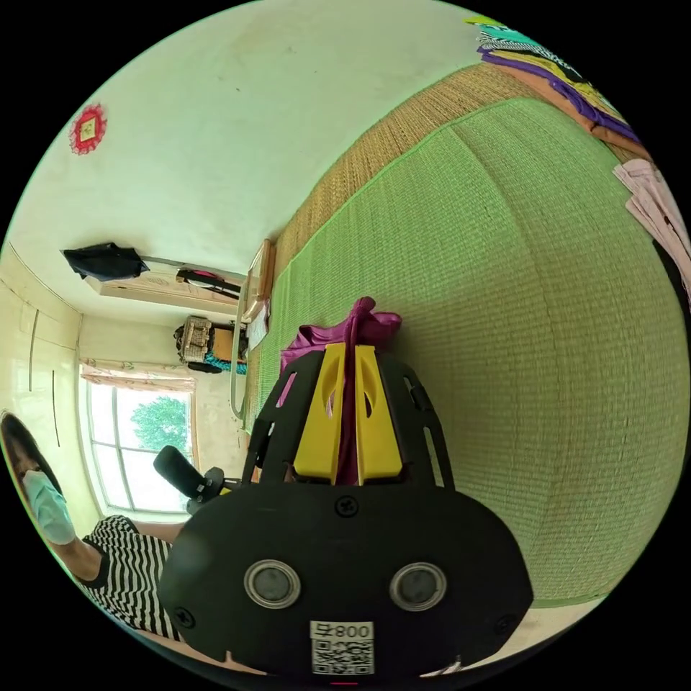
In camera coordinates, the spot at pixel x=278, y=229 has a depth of 30 in.
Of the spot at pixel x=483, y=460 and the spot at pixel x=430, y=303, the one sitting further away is the spot at pixel x=430, y=303.
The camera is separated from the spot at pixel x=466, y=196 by 7 in.
